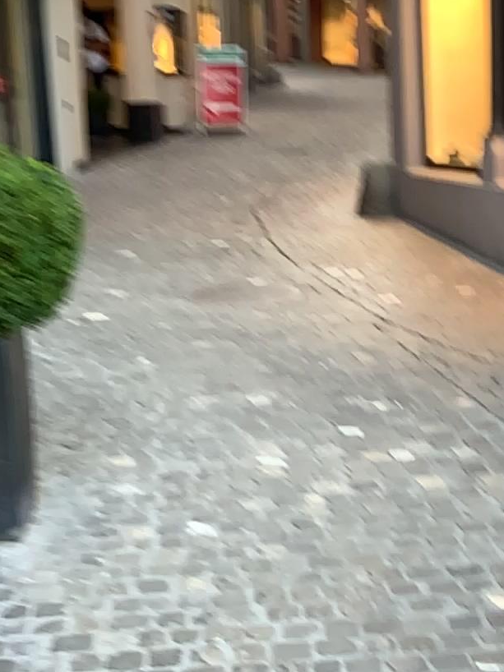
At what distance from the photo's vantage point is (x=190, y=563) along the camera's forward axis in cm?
357

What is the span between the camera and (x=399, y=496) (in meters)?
3.98

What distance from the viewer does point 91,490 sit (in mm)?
4094

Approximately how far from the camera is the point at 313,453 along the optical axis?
4.37m

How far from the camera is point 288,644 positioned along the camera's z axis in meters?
3.08

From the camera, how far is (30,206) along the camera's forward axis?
3.83m
